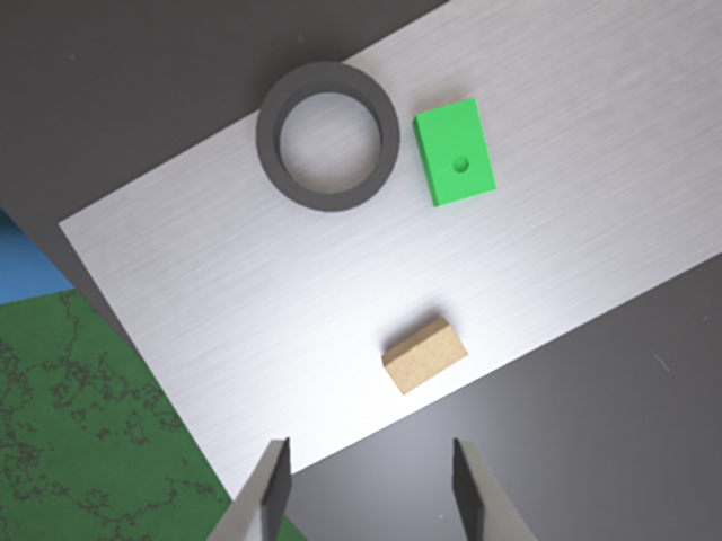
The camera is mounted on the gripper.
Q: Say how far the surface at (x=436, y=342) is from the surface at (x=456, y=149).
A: 13.9 cm
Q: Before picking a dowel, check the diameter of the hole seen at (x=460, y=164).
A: 1.2 cm
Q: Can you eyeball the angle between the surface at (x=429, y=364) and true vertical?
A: 90°
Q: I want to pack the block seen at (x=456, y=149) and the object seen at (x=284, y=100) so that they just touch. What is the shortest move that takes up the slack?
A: 1.3 cm
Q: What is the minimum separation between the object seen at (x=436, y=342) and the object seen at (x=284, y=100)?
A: 10.8 cm
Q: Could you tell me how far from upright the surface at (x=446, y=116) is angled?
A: 90°
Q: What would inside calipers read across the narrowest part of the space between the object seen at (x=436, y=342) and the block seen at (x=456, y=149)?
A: 8.6 cm
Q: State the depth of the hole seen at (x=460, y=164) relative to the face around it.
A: 0.6 cm
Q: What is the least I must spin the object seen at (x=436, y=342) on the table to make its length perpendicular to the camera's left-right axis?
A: 61°
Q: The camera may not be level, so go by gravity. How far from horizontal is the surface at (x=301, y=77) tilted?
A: 0°
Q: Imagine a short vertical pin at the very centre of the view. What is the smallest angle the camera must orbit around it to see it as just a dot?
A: 7°
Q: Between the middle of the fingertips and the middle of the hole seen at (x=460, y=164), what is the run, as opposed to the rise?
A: 12.8 cm
